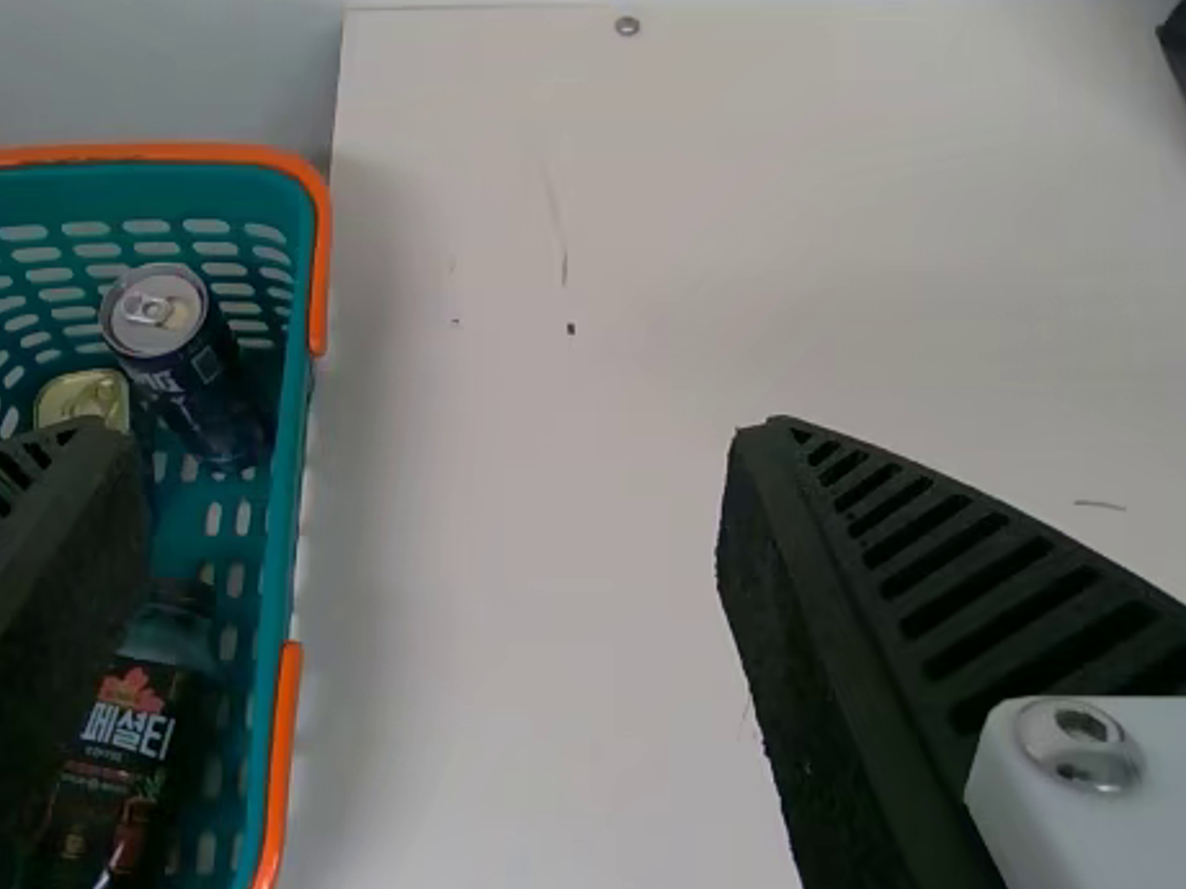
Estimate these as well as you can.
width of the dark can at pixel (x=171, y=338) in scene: 53 mm.
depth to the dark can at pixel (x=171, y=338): 493 mm.
